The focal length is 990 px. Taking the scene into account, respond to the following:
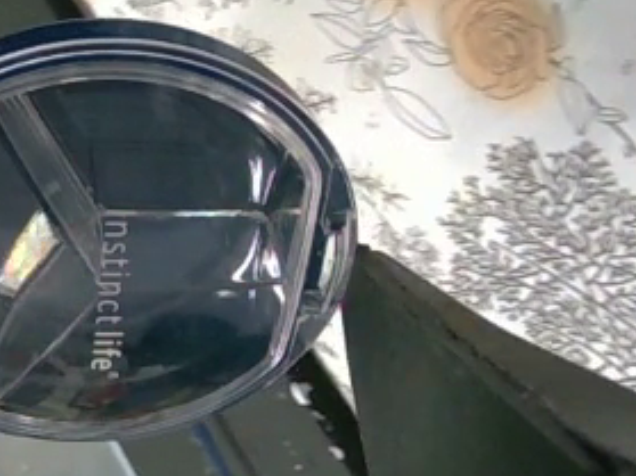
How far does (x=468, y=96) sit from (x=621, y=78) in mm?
37

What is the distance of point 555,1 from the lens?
0.715 feet

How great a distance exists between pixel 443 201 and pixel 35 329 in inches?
5.48

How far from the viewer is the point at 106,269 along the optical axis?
0.14m

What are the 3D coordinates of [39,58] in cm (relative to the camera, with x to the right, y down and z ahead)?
(-3.5, -2.3, 12.0)

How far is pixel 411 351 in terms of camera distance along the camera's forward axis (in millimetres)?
118

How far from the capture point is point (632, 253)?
226mm

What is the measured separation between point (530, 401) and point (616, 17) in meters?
0.14

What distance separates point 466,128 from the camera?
0.24 metres

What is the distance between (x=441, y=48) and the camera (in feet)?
0.79

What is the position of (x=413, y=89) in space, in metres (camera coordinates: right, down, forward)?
(0.022, -0.037, 0.251)

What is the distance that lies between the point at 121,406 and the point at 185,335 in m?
0.01

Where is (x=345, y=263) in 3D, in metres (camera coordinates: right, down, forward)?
(0.003, 0.003, 0.144)

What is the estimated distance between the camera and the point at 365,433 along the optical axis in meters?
0.14

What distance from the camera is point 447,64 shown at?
24.2 centimetres

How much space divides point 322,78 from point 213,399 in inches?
5.51

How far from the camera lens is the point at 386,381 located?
5.05 inches

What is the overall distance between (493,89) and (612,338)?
6.0 cm
